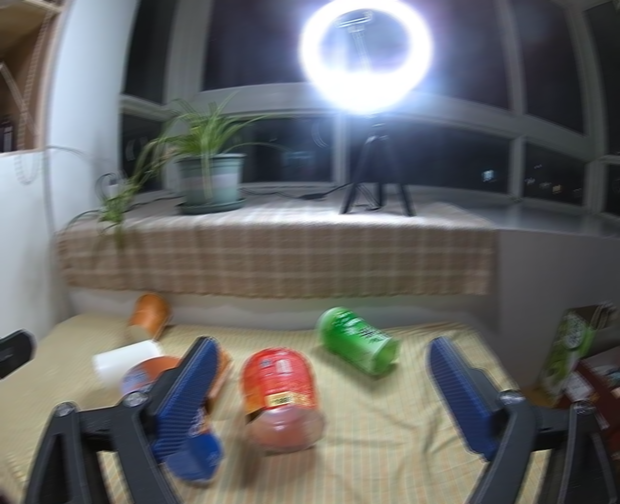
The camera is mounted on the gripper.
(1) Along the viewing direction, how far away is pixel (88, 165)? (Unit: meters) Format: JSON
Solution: {"estimate_m": 0.585}
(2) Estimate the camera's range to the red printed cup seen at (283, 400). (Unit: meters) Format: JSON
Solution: {"estimate_m": 0.236}
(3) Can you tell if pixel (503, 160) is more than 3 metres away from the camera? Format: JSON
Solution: {"estimate": false}
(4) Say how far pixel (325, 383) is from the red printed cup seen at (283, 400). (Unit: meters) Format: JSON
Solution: {"estimate_m": 0.142}
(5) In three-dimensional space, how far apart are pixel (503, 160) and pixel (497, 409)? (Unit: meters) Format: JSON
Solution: {"estimate_m": 1.495}
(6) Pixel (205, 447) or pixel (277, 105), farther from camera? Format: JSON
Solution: {"estimate": "pixel (277, 105)"}
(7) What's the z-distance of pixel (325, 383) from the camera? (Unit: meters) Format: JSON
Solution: {"estimate_m": 0.363}
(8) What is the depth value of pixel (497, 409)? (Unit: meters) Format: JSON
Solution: {"estimate_m": 0.061}
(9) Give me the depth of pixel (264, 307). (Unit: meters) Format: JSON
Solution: {"estimate_m": 0.500}
